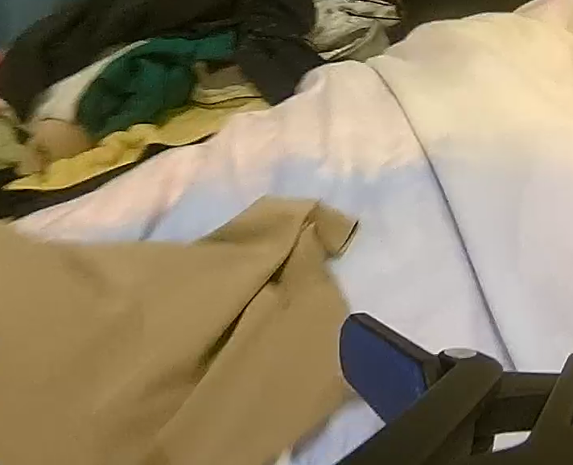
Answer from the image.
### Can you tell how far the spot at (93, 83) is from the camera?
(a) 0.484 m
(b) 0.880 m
(b) 0.880 m

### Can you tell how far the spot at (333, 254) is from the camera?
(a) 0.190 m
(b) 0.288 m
(b) 0.288 m

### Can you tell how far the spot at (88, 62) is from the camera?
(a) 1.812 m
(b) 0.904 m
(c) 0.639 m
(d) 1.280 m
(b) 0.904 m

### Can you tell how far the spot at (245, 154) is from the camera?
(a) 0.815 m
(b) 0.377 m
(b) 0.377 m

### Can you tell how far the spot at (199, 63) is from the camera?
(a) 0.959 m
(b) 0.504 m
(a) 0.959 m

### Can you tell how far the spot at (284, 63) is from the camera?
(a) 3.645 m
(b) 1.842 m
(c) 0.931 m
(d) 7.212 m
(c) 0.931 m

